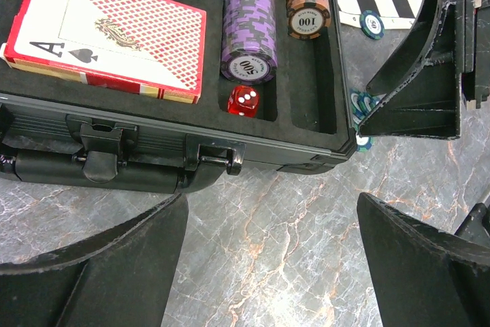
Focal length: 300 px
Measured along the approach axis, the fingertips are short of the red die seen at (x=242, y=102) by 3.0 inches.
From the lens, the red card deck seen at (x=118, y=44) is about 6.2 inches away.
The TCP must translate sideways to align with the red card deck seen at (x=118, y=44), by 3.3 inches to the left.
